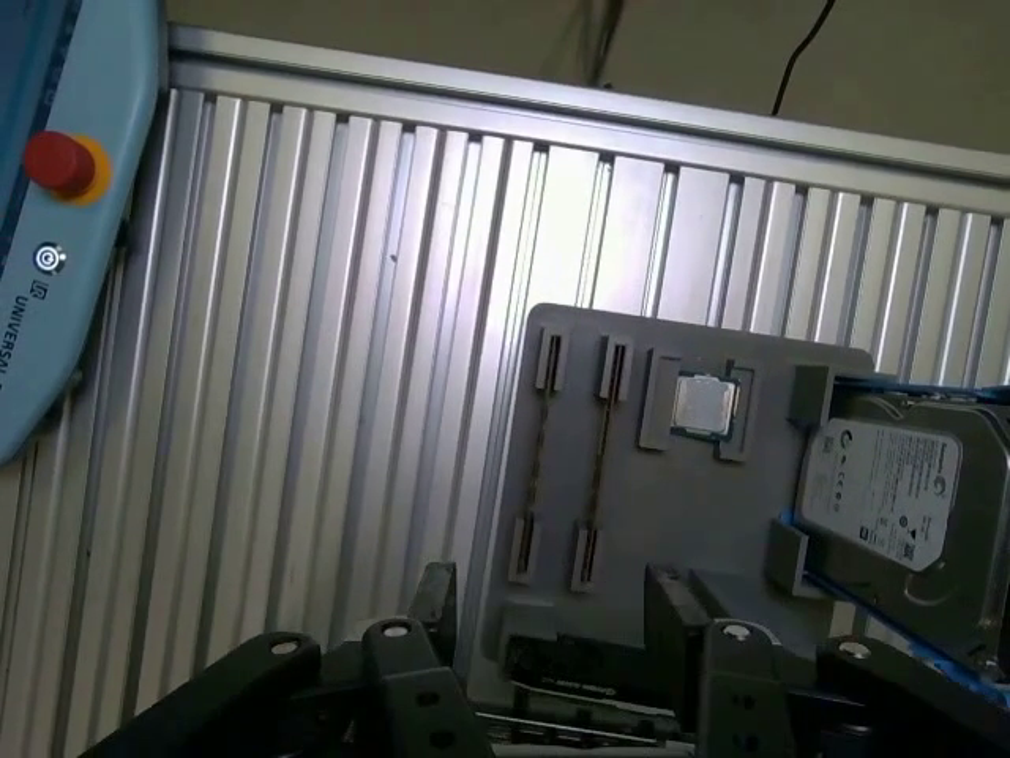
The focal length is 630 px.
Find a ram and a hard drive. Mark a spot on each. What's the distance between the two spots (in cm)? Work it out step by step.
Ram: pixel (598, 463), depth ≈ 36.1 cm
Hard drive: pixel (898, 491), depth ≈ 27.8 cm
Offset in the image plane ≈ 12.3 cm
Depth offset = 36.1 - 27.8 = 8.3 cm
Total distance = sqrt(offset in the image plane^2 + depth offset^2) = sqrt(12.3^2 + 8.3^2) = 14.8 cm
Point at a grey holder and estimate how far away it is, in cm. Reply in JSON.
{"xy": [696, 520], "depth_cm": 36.7}
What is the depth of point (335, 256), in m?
0.369
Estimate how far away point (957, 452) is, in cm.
24.7
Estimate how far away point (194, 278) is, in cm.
36.9
